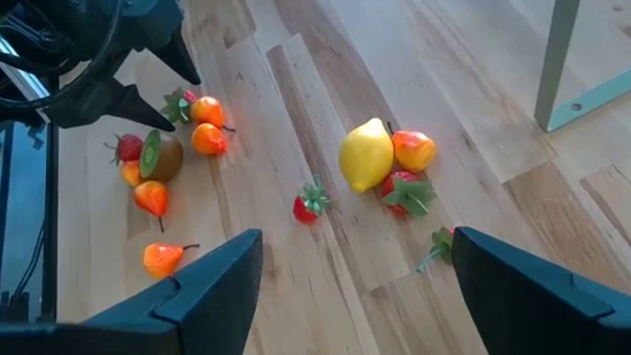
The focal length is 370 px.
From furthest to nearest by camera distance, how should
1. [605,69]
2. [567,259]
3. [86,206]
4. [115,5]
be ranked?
[86,206]
[115,5]
[605,69]
[567,259]

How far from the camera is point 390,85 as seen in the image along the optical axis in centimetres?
33.4

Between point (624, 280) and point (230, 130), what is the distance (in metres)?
0.35

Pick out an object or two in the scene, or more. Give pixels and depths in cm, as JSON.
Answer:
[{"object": "lemon", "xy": [364, 155], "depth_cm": 28.1}]

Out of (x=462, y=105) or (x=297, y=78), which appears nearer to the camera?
(x=462, y=105)

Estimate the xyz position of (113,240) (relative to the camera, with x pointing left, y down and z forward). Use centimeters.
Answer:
(21.6, 6.7, 40.3)

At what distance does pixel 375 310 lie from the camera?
10.68 inches

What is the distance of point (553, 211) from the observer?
247mm

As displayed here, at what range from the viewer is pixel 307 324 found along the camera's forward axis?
0.29m

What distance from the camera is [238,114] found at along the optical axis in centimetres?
39.7

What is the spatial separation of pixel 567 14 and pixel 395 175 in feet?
0.45

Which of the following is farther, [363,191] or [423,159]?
[363,191]

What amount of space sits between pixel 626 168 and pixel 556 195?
1.84 inches

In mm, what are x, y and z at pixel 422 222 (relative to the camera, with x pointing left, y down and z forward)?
(-82, 34, 281)

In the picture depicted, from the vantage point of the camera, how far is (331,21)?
392mm

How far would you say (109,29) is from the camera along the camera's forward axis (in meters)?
0.30

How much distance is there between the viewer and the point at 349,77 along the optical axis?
356mm

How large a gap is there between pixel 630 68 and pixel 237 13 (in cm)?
40.0
